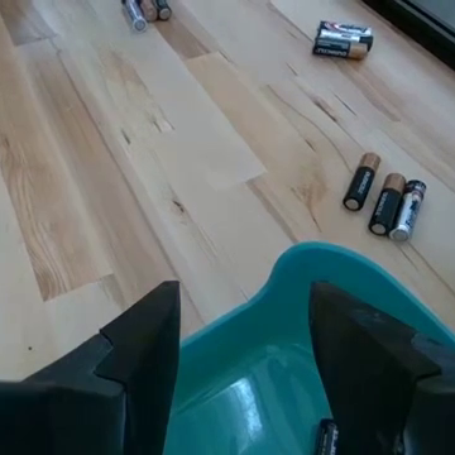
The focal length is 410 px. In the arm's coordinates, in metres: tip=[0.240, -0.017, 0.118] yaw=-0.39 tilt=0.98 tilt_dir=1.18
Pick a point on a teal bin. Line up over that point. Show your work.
Teal bin: pixel (249, 405)
Where the gripper would land: (224, 405)
Error right in the picture ≈ 0.013 m
Error up in the picture ≈ 0.001 m
Picture right, in the arm's axes = (cos(yaw), sin(yaw)) = (cos(-0.39), sin(-0.39)) = (0.925, -0.380)
Picture up, in the arm's axes = (-sin(yaw), cos(yaw)) = (0.380, 0.925)
Move = error right · picture right + error up · picture up = 0.013 · (0.925, -0.380) + 0.001 · (0.380, 0.925) = (0.012, -0.004) m
Goal = tip + move = (0.240, -0.017) + (0.012, -0.004) = (0.252, -0.021) m
Distance to move = √(0.012² + (-0.004)²) = 0.013 m
Lined up before moving (within 0.02 m)? 0.013 < 0.02, so yes
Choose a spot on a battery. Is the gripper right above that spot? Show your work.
Battery: pixel (415, 187)
Where the gripper would land: (224, 405)
Error right in the picture ≈ 0.134 m
Error up in the picture ≈ 0.138 m
Picture right, in the arm's axes = (cos(yaw), sin(yaw)) = (cos(-0.39), sin(-0.39)) = (0.925, -0.380)
Picture up, in the arm's axes = (-sin(yaw), cos(yaw)) = (0.380, 0.925)
Move = error right · picture right + error up · picture up = 0.134 · (0.925, -0.380) + 0.138 · (0.380, 0.925) = (0.176, 0.077) m
Goal = tip + move = (0.240, -0.017) + (0.176, 0.077) = (0.416, 0.060) m
Distance to move = √(0.176² + 0.077²) = 0.192 m
Lined up (within 0.02 m)? 0.192 ≥ 0.02, so no
